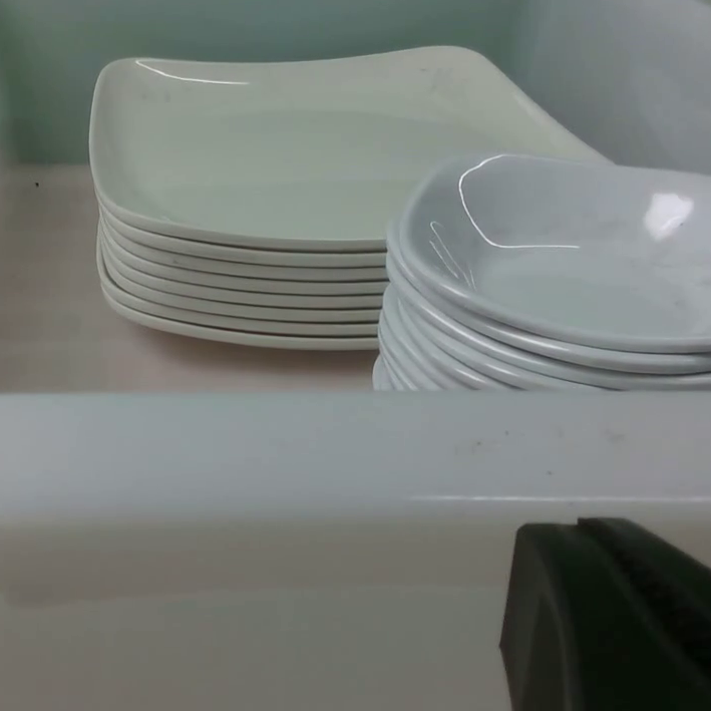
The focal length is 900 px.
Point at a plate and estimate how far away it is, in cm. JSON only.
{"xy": [257, 155], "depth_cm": 51.5}
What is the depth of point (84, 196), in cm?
56.4
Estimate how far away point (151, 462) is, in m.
0.137
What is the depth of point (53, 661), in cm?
15.8
